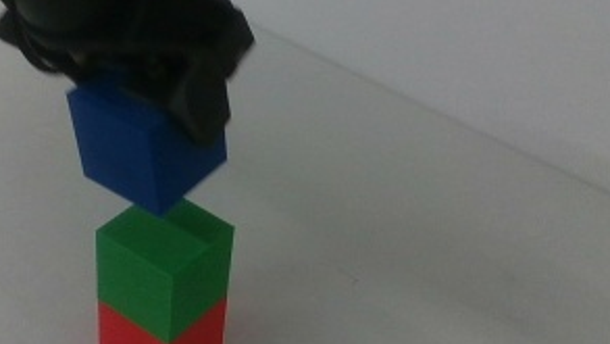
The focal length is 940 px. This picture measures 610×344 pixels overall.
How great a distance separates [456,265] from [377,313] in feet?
0.26

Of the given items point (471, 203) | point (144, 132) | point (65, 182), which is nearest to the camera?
point (144, 132)

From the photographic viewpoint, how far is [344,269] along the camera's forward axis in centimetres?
62.1

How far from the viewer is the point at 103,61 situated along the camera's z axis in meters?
0.36

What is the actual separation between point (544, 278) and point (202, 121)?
0.35 metres

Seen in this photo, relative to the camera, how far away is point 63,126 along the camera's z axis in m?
0.70

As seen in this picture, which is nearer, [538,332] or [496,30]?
[538,332]

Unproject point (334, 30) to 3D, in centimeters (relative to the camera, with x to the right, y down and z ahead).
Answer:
(2.5, -12.2, 82.1)

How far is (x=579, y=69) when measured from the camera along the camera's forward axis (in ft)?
2.33

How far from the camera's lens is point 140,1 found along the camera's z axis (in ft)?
1.08

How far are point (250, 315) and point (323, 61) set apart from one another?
1.065 ft

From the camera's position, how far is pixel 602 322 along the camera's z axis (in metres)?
0.62

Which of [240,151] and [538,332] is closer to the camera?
[538,332]

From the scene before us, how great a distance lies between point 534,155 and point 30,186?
0.39 meters

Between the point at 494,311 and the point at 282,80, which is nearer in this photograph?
the point at 494,311

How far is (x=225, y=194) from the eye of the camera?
0.67 metres

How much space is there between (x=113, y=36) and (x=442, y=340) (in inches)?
12.93

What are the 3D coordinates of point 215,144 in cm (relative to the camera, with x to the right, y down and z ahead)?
(-4.0, -1.2, 41.6)

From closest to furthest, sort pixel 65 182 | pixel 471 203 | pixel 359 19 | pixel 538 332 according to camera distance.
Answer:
pixel 538 332 < pixel 65 182 < pixel 471 203 < pixel 359 19

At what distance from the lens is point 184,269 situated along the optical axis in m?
0.46

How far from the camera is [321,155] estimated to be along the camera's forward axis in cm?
72.3

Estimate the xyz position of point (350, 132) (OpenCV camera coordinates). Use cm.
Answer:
(3.6, -3.1, 75.3)

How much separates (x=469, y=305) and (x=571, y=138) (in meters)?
0.19
